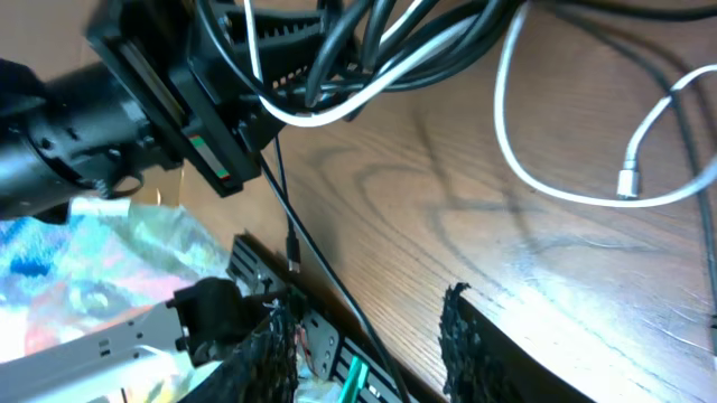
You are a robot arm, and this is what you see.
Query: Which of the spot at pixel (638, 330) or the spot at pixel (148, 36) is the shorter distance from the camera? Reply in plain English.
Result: Of the spot at pixel (638, 330) and the spot at pixel (148, 36), the camera is closer to the spot at pixel (148, 36).
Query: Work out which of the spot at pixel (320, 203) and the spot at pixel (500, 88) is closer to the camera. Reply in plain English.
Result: Of the spot at pixel (320, 203) and the spot at pixel (500, 88), nearest the camera position is the spot at pixel (500, 88).
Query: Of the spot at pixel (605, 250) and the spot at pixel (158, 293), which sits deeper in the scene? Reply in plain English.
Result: Comparing the spot at pixel (158, 293) and the spot at pixel (605, 250), the more distant object is the spot at pixel (158, 293).
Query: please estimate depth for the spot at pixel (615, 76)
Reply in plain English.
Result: As far as I can tell, the spot at pixel (615, 76) is 0.256 m from the camera.
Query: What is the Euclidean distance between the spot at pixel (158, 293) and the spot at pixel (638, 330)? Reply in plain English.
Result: The vector from the spot at pixel (158, 293) to the spot at pixel (638, 330) has a length of 1.022 m.
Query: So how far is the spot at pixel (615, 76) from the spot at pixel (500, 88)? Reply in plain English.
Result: The distance of the spot at pixel (615, 76) from the spot at pixel (500, 88) is about 0.083 m.
